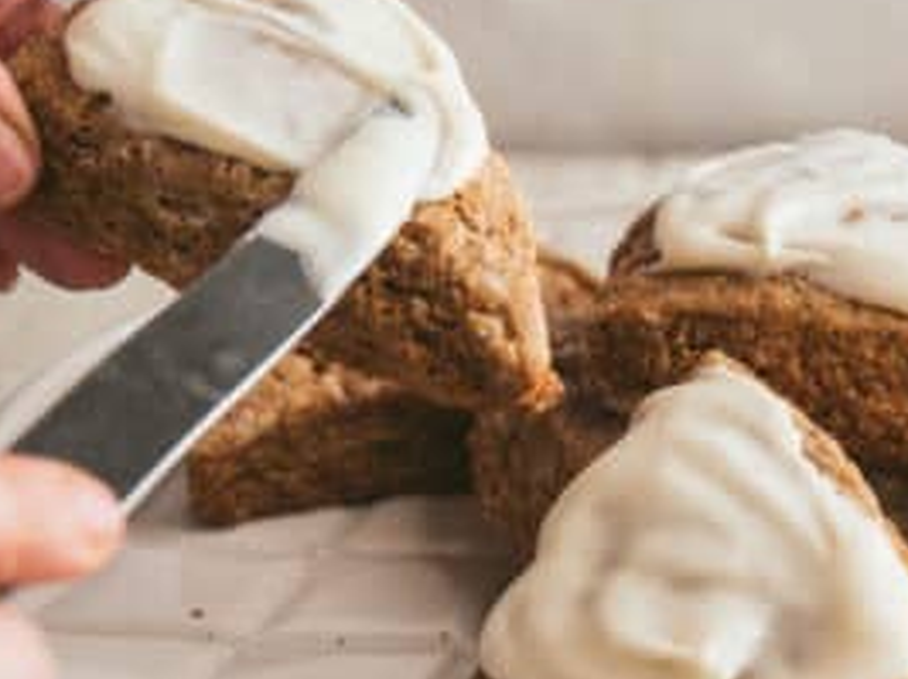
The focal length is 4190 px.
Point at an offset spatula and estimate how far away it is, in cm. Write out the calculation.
Location: (237, 315)
Opposite edges: (80, 469), (418, 138)
Size in the image = sqrt((418 - 80)**2 + (469 - 138)**2) = 473 px
Real size ~ 8.2 cm
Distance from the camera = focal length * real size / size in the image = 4190 * 8.2 / 473 = 72.6 cm
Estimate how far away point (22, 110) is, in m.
0.786
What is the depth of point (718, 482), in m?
0.738
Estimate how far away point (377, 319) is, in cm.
77.6
